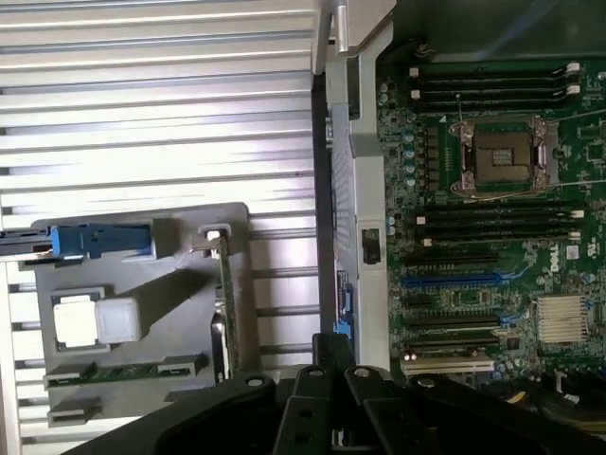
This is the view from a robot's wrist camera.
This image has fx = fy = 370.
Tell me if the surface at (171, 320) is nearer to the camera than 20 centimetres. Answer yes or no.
No

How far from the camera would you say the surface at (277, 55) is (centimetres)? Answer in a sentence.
From the viewpoint of this photo, the surface at (277, 55) is 36.9 centimetres away.

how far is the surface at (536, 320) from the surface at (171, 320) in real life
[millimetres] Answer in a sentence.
Measured point to point, the surface at (171, 320) and the surface at (536, 320) are 359 millimetres apart.

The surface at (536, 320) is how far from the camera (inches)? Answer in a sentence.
Seen from the camera, the surface at (536, 320) lies at a depth of 14.1 inches.

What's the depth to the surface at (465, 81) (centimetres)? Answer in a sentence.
From the lens, the surface at (465, 81) is about 35.0 centimetres away.

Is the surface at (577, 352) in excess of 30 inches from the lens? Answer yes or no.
No

